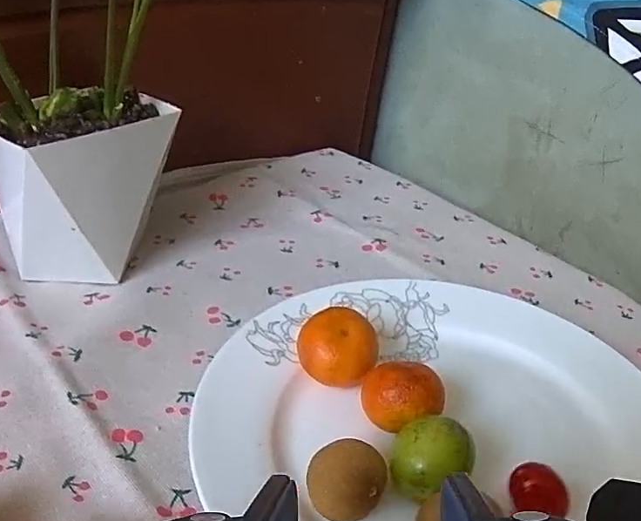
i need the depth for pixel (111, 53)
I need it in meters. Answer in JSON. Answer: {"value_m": 0.295}
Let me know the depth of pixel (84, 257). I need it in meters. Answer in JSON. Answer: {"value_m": 0.314}
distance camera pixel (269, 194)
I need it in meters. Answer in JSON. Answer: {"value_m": 0.431}
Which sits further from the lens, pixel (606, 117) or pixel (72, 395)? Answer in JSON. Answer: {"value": "pixel (606, 117)"}
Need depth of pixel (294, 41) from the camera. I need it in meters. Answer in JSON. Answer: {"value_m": 0.445}
